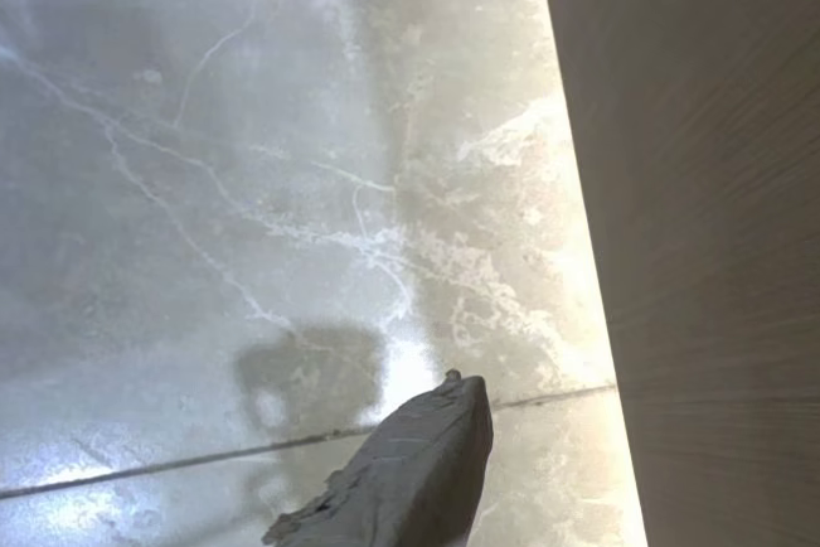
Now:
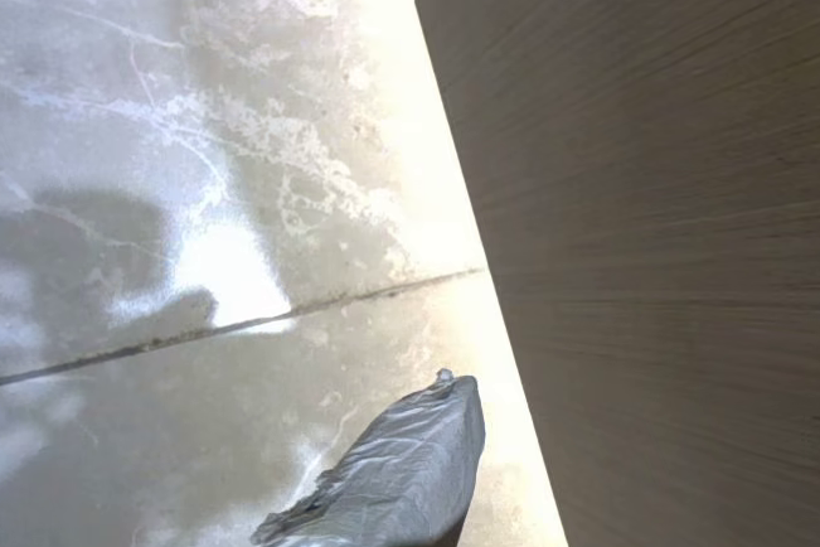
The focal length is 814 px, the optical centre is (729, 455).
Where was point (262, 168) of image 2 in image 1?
[442, 289]
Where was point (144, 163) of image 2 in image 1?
[350, 282]
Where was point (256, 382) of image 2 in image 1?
hidden
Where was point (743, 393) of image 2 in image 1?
[817, 484]
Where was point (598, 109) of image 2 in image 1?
[706, 226]
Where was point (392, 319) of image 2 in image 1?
[536, 426]
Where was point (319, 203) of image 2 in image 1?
[485, 320]
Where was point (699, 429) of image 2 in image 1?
[780, 521]
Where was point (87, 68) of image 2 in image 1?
[319, 207]
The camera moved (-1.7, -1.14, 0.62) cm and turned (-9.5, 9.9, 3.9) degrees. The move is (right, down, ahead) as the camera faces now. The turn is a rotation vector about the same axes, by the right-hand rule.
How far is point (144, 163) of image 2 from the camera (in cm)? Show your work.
Same point in image 1: (350, 282)
Lens distortion: too large to triangulate
Depth ≈ 43.3 cm
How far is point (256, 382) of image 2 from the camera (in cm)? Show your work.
Same point in image 1: hidden, so can't triangulate
Depth ≈ 47.7 cm
